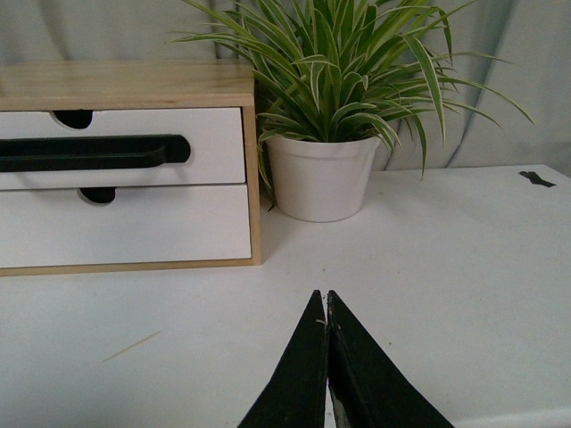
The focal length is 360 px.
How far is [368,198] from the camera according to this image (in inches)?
23.84

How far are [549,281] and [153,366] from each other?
17.87 inches

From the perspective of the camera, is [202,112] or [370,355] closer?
[370,355]

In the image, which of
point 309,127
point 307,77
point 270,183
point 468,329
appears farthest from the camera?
point 270,183

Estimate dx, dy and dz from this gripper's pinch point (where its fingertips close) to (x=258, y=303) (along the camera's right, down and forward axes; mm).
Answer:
(-38, 72, 293)

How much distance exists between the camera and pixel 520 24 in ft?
1.846

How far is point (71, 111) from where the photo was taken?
1.112ft

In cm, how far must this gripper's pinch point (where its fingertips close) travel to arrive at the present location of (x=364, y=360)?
3.1

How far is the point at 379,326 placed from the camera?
1.200ft

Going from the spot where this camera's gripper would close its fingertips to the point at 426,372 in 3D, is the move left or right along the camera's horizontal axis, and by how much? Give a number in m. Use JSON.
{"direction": "right", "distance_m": 0.119}

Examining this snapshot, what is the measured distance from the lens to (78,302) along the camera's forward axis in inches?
15.54

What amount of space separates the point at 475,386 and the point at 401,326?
0.082 m

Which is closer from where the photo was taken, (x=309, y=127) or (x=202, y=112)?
(x=202, y=112)

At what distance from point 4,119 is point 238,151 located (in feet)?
0.718

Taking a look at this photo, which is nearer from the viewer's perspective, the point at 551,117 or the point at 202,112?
the point at 202,112

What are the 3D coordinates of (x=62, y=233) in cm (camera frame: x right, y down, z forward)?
(-25.7, 1.7, 40.4)

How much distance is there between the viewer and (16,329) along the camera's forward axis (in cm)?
36.3

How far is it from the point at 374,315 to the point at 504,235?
26.6 centimetres

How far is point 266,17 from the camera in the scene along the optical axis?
0.506 meters

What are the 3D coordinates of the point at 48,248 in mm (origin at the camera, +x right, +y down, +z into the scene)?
(-279, 35, 414)

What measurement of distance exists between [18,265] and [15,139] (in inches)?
6.71

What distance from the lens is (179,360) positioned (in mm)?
331

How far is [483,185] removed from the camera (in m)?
0.642

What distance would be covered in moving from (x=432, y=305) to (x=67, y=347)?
0.380m

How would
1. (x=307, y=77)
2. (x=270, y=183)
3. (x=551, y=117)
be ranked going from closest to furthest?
(x=307, y=77), (x=270, y=183), (x=551, y=117)

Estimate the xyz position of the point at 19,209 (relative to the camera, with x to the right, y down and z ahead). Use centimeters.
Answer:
(-29.0, -1.0, 38.3)

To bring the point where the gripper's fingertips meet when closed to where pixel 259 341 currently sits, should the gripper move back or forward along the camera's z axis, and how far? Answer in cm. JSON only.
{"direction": "forward", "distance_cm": 24.8}
